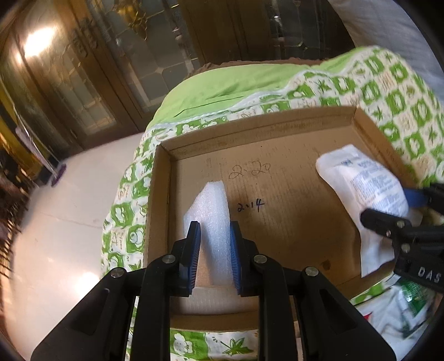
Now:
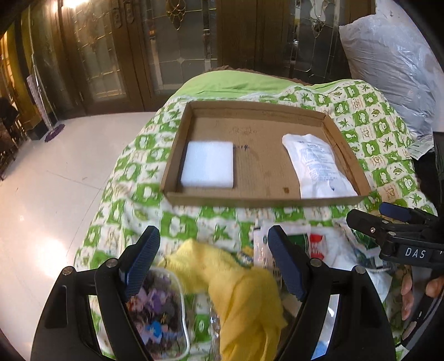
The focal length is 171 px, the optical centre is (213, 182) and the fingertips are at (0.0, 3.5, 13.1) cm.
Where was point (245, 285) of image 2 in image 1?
out of view
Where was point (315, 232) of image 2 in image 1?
[363, 312]
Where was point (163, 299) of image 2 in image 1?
out of view
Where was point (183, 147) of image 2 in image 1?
[166, 217]
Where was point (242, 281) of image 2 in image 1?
out of view
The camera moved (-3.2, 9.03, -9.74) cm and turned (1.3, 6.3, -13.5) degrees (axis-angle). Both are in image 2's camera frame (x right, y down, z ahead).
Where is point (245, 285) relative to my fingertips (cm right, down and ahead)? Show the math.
In image 1: out of view, so can't triangulate
Depth ≈ 11.2 cm
Right of the camera ≈ 2.5 cm
Down from the camera ≈ 7.9 cm
From the fingertips = (right, down, depth) - fingertips = (2.5, 7.9, 11.2) - (0.0, 3.5, 13.1) = (2.5, 4.4, -1.9) cm
Would closing now pinch that exact spot? no
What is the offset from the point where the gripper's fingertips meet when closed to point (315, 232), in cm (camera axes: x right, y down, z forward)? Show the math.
In image 1: (363, 312)
Lens distortion: too large to triangulate
Depth ≈ 18.1 cm
Right of the camera ≈ 12.9 cm
Down from the camera ≈ 6.3 cm
From the fingertips = (right, down, depth) - fingertips = (12.9, 6.3, 18.1) - (0.0, 3.5, 13.1) = (12.9, 2.8, 5.0) cm
Would closing now pinch that exact spot? no
